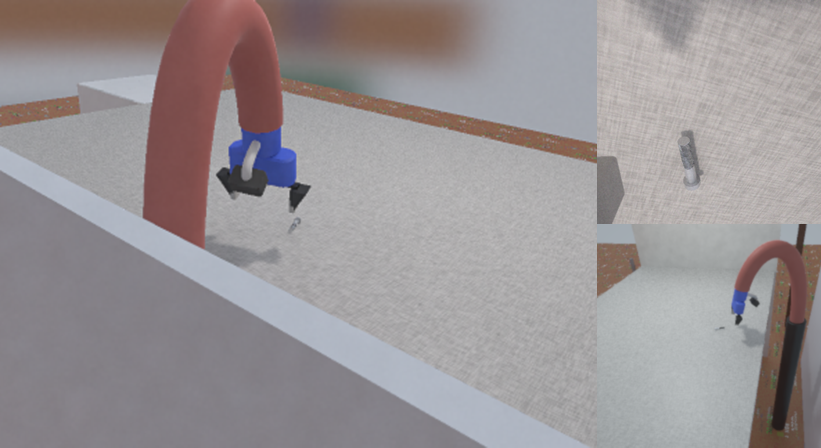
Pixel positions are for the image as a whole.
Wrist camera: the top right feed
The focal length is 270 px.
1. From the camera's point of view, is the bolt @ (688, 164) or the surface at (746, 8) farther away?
bolt @ (688, 164)
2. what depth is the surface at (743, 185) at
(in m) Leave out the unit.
0.216
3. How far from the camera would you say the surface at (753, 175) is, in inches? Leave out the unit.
8.2
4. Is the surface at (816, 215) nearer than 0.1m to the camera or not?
No.
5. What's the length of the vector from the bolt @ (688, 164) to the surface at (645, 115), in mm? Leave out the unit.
44
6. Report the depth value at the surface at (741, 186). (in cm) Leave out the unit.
21.7
